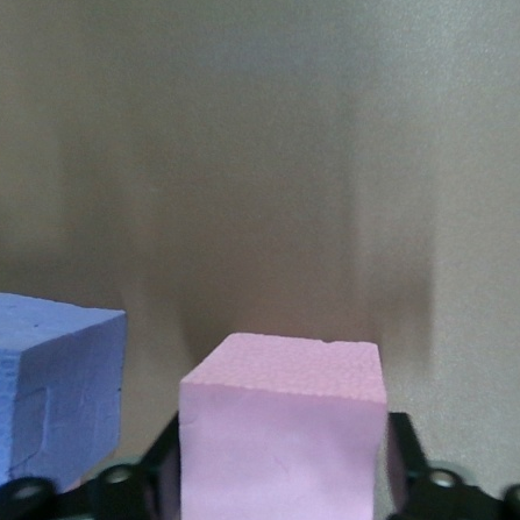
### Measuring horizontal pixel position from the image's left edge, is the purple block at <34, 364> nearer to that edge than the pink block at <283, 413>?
yes

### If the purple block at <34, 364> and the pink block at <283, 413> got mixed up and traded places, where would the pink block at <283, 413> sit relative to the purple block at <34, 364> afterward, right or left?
left

